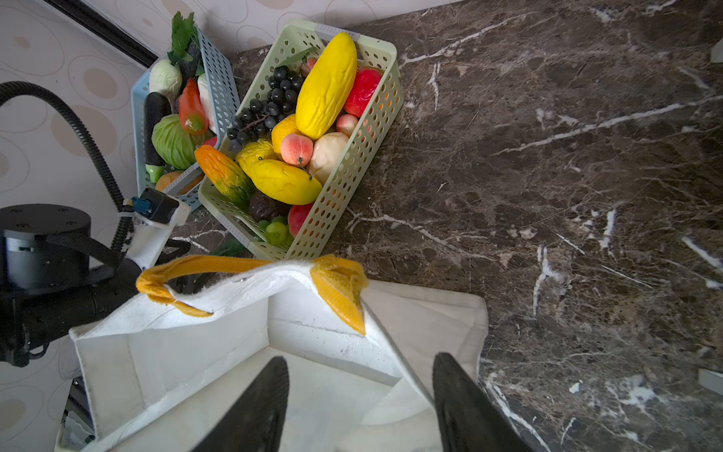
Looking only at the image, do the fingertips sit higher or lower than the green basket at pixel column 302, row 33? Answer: lower
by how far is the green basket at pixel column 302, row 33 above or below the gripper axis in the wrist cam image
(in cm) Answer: up: 15.5 cm
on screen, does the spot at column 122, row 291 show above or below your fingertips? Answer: above
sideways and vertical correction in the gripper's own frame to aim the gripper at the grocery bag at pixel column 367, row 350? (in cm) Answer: right: 1.1 cm and down: 19.7 cm
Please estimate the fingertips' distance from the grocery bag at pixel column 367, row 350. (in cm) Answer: 25.5 cm
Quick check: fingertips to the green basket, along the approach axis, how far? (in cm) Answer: 39.8 cm
